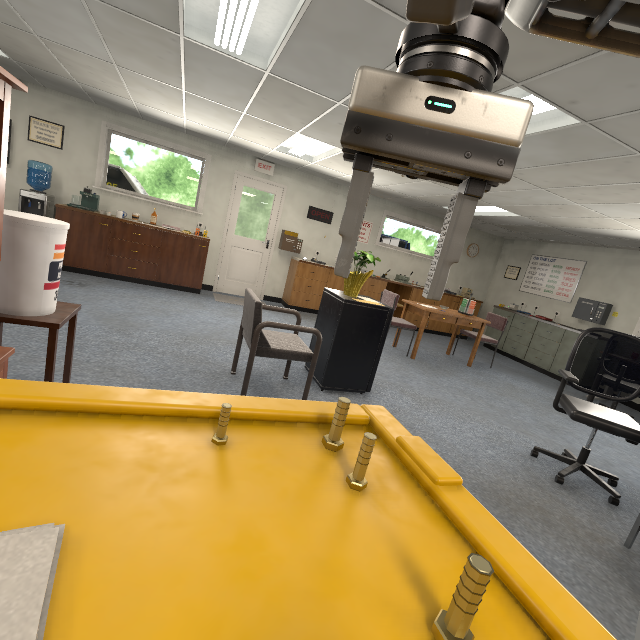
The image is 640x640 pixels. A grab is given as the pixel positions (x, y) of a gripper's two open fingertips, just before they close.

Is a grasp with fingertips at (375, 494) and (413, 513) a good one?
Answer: No

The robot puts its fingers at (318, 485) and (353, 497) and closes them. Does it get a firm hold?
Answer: No

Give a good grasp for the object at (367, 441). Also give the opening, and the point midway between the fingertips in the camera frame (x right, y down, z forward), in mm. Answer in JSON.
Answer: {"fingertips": [[335, 465], [384, 471]], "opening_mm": 43, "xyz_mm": [33, 122, 296]}

